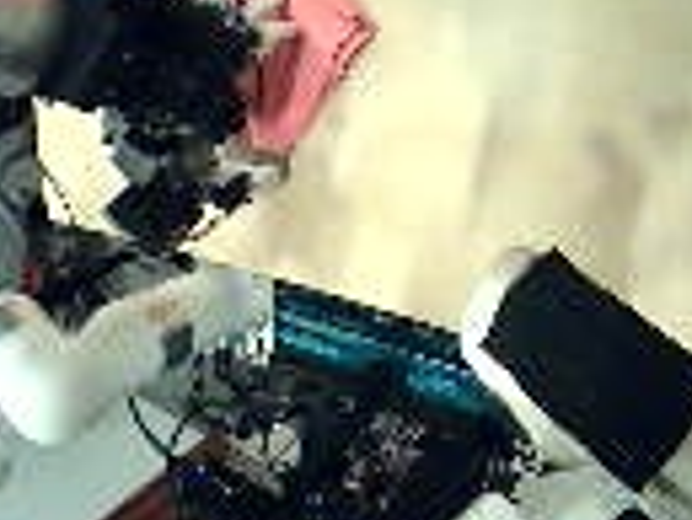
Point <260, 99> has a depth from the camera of 39.1 centimeters.
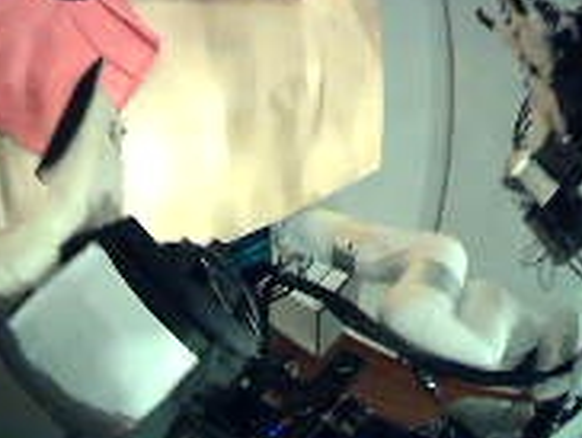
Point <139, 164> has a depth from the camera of 21.3 centimeters.
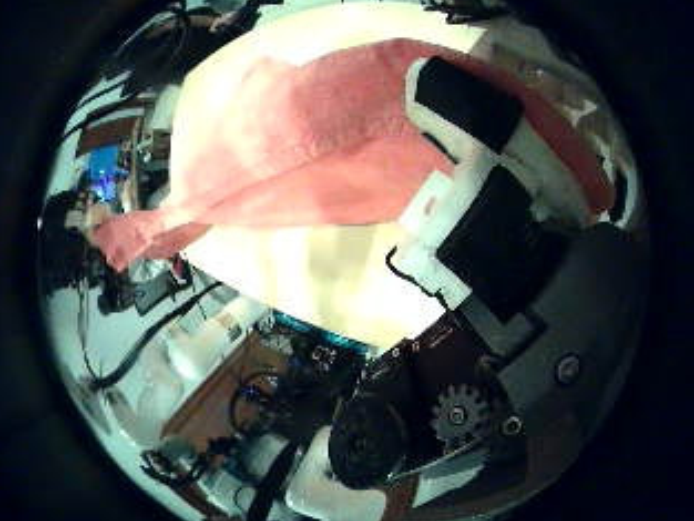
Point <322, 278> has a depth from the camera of 33.2 centimeters.
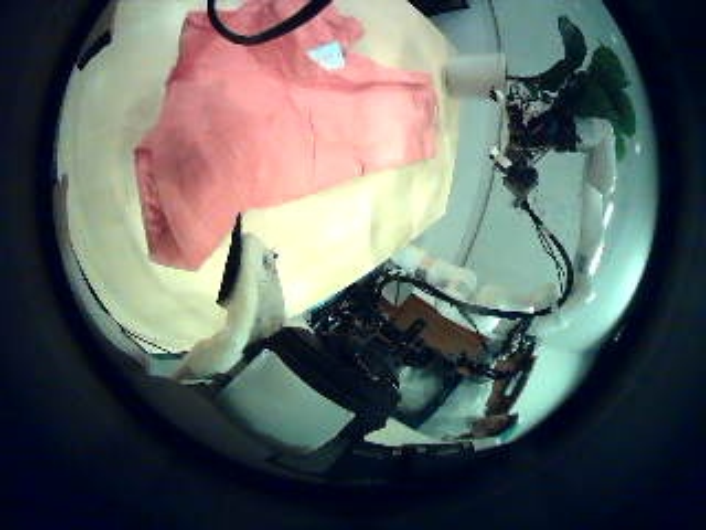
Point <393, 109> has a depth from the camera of 32.5 centimeters.
